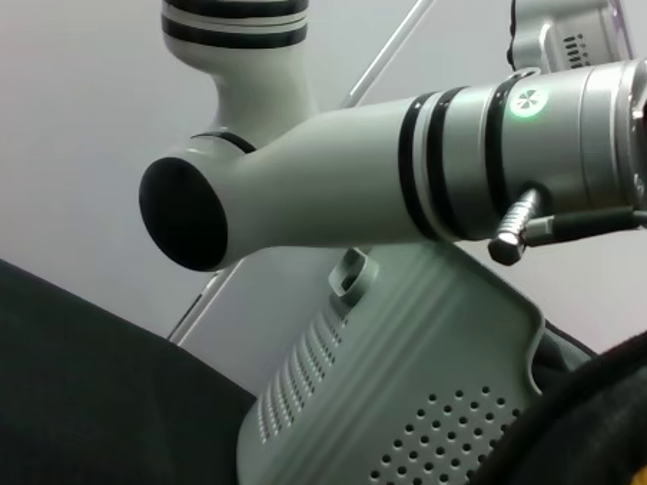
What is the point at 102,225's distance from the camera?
635 millimetres

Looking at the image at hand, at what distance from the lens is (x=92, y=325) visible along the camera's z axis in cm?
58.9

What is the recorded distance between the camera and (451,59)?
2.186ft

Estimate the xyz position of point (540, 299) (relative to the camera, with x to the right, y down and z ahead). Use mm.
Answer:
(185, 49, 732)

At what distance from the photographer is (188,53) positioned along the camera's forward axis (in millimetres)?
340

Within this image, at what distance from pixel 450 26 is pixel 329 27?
0.096 meters

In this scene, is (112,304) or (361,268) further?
(112,304)

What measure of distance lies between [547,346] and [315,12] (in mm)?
309

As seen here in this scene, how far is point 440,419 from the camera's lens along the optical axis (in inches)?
18.11

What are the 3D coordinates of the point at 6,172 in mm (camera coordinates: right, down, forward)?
(-216, -49, 615)

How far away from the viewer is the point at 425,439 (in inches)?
18.33

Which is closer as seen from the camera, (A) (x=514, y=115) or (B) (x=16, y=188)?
(A) (x=514, y=115)

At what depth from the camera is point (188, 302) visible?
2.161ft

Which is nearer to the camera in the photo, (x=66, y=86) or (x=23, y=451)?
(x=23, y=451)

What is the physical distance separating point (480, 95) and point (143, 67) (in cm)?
41.8

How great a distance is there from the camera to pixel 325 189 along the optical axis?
28.9 centimetres

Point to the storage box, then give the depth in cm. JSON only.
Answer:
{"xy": [388, 444], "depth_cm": 46.5}

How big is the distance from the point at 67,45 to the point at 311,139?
37.2 centimetres
